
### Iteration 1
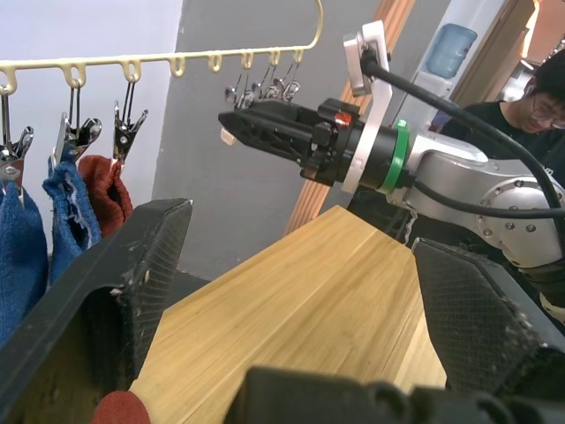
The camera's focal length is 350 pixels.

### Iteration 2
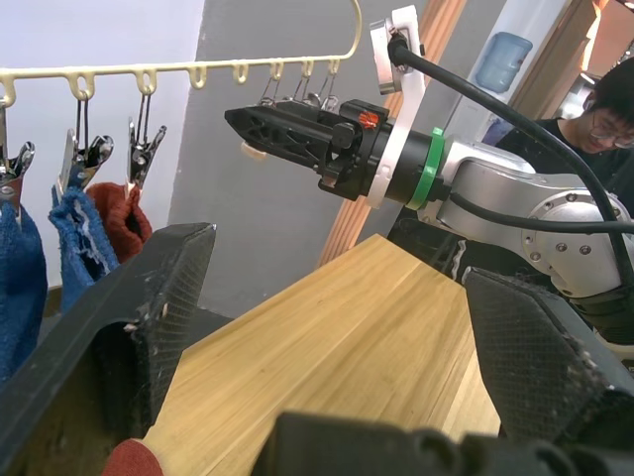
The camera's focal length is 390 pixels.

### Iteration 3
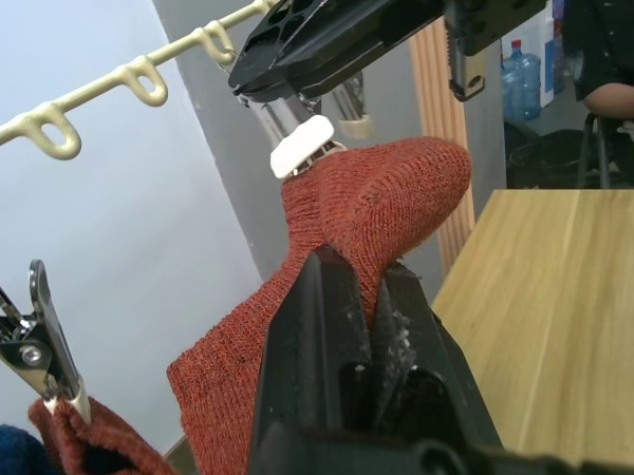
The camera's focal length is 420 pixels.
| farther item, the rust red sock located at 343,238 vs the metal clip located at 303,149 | The metal clip. |
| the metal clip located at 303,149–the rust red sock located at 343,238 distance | 0.052 metres. |
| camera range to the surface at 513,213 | 0.477 metres. |
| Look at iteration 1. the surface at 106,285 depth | 0.060 metres. |
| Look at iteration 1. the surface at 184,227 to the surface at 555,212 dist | 0.225 metres. |
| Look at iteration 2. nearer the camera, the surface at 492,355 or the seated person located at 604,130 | The surface at 492,355. |
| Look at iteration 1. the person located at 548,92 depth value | 0.882 metres. |
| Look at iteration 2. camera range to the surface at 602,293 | 0.230 metres. |
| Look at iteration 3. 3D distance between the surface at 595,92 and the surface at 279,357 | 1.071 metres. |
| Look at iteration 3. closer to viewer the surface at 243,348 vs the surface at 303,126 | The surface at 243,348. |
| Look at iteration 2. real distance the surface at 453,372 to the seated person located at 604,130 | 0.808 metres. |
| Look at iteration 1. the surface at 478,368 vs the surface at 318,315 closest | The surface at 478,368. |
